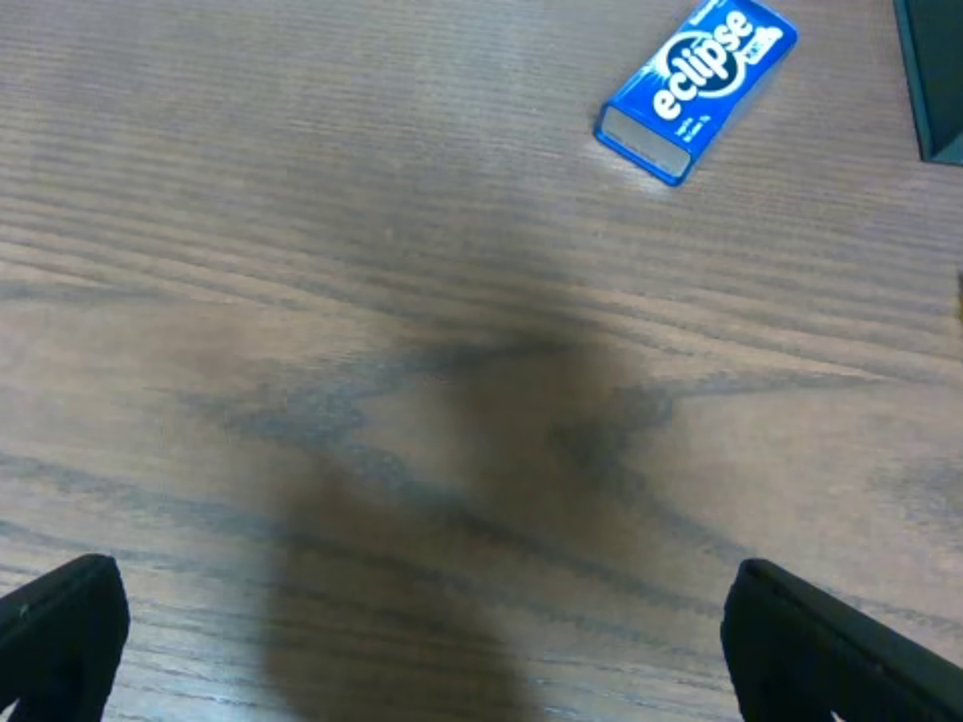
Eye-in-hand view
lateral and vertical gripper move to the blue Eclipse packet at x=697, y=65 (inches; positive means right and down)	[+4, -3]
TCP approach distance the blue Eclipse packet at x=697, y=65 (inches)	7
